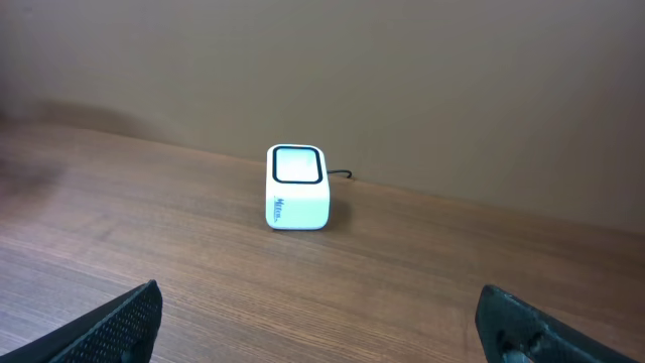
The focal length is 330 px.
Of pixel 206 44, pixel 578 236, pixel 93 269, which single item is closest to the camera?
pixel 93 269

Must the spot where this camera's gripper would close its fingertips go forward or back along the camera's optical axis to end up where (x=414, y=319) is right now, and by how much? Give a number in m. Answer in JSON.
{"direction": "forward", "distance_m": 0.246}

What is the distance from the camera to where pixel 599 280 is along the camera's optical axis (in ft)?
1.393

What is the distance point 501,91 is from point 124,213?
0.605 meters

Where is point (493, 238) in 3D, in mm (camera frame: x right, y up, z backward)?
(266, -88, -497)

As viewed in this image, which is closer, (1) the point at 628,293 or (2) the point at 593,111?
(1) the point at 628,293

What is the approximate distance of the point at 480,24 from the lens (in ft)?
1.602

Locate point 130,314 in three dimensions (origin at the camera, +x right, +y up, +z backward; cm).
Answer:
(-4.6, -3.3, -7.9)

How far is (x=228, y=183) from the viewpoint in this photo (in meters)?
0.588

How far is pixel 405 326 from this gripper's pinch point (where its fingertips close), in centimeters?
27.5

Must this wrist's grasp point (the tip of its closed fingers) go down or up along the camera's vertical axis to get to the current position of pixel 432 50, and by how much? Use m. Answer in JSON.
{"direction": "up", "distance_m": 0.242}

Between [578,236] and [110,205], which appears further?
[578,236]

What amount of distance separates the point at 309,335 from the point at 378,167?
15.04 inches

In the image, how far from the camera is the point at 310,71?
588 millimetres

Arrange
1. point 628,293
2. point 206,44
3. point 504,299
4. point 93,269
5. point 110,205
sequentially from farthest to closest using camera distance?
1. point 206,44
2. point 110,205
3. point 628,293
4. point 93,269
5. point 504,299

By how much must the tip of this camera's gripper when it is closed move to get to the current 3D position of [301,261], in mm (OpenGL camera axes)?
(-21, -66, -314)

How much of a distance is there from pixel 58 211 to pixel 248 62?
0.389 metres

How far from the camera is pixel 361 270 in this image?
40.2 centimetres

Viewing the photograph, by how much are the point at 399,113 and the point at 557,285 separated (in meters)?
0.341

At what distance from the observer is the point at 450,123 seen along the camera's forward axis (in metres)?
0.559

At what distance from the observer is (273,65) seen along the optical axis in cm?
60.3

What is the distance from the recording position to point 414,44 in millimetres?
524

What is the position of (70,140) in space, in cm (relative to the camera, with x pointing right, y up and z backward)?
(-54.7, 8.8, -71.1)

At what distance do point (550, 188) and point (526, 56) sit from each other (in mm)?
228

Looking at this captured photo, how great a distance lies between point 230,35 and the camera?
23.74 inches

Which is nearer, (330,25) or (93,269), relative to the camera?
(93,269)

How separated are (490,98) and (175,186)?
0.544 meters
